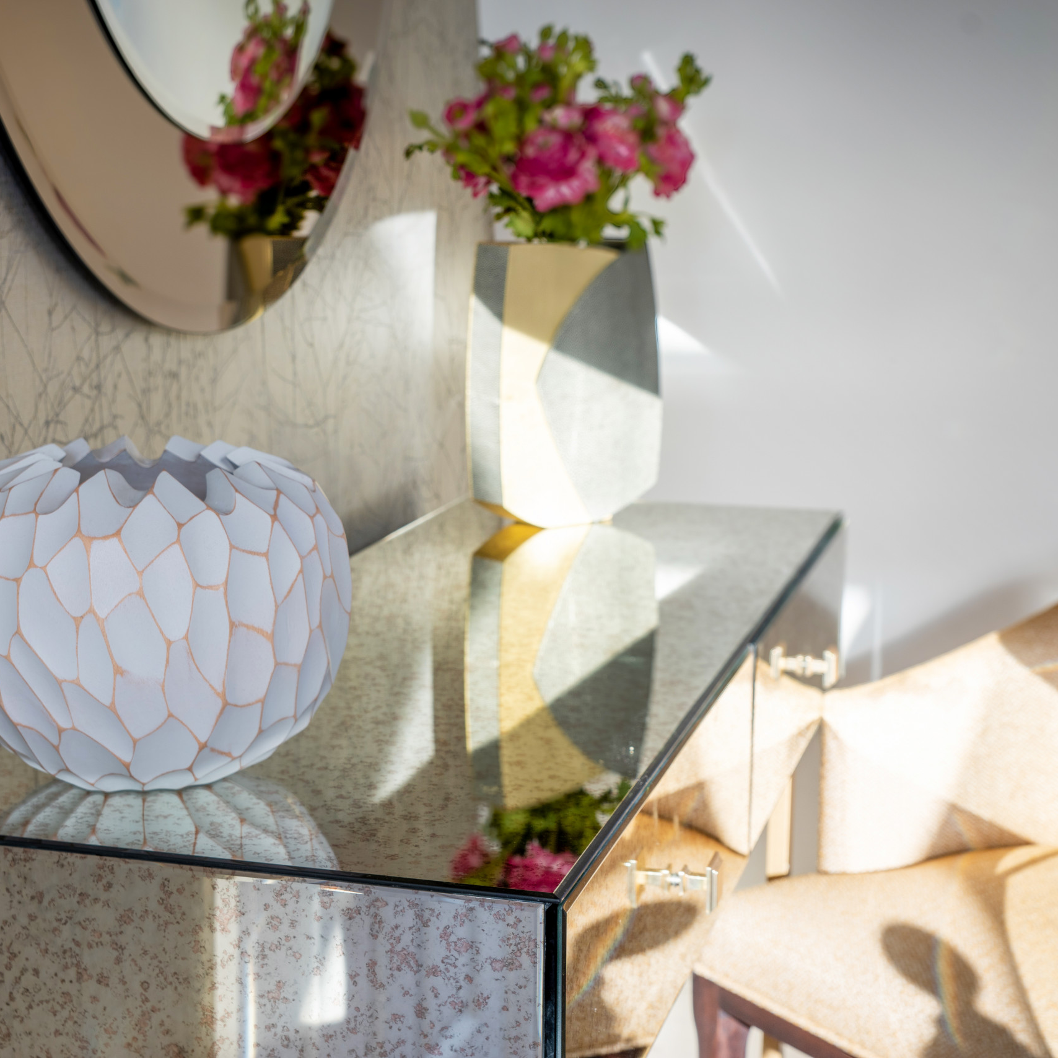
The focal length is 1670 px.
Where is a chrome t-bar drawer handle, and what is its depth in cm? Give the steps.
Location: (672, 883)
Edges: (626, 878), (718, 886)
Size in the image = sqrt((718 - 626)^2 + (886 - 878)^2) = 92 px
Actual size: about 6.2 cm
Depth = focal length * actual size / size in the image = 1670 * 6.2 / 92 = 112.5 cm
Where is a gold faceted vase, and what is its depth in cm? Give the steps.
Location: (562, 380)
Edges: (562, 246), (562, 522)
Size in the image = 522 - 246 = 276 px
Actual size: about 29.3 cm
Depth = focal length * actual size / size in the image = 1670 * 29.3 / 276 = 177.3 cm
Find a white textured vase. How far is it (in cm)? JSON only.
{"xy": [140, 609], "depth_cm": 94.2}
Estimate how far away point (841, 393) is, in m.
2.308
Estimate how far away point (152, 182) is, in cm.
126.6
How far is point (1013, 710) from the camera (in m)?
1.850
